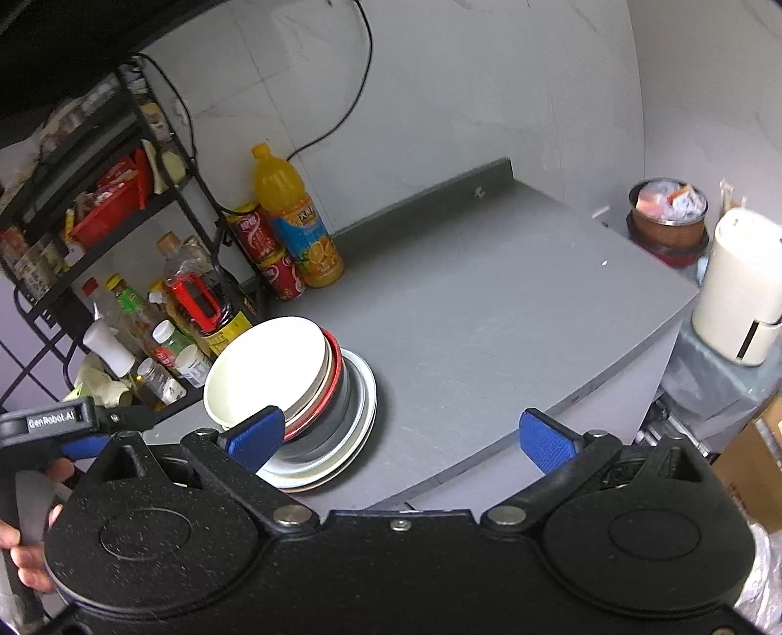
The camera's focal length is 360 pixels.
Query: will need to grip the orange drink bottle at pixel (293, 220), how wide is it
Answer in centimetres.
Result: I'd say 8.1 cm.
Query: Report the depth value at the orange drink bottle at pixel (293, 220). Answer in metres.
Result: Estimated at 0.566 m.
